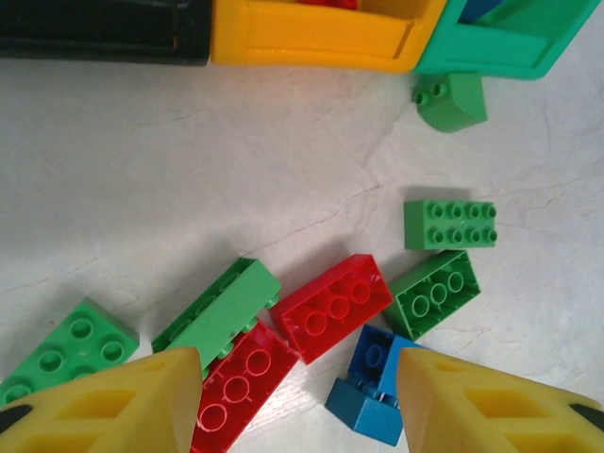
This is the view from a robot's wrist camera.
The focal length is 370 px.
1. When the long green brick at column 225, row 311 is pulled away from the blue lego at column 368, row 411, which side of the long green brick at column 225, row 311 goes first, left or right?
left
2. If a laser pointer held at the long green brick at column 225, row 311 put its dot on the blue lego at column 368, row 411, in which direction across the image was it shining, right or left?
right
